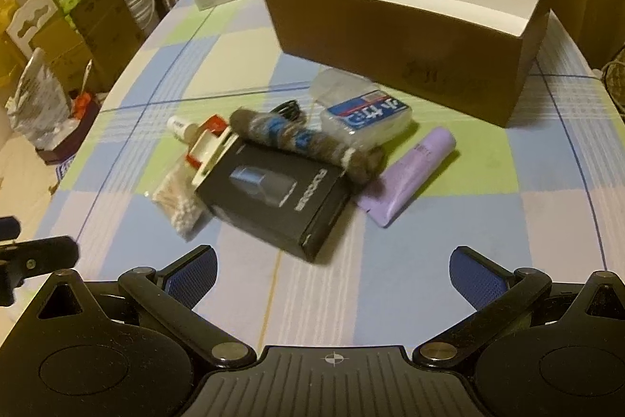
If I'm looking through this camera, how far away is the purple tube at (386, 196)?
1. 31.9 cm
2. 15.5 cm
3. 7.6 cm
1. 31.9 cm

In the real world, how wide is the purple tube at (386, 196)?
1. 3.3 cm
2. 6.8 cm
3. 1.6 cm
1. 3.3 cm

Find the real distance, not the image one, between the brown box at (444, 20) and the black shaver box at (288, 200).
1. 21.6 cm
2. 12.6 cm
1. 21.6 cm

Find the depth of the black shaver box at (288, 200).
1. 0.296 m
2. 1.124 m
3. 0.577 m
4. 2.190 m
1. 0.296 m

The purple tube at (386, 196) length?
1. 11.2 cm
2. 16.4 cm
1. 11.2 cm

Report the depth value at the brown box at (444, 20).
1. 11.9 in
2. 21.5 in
1. 11.9 in

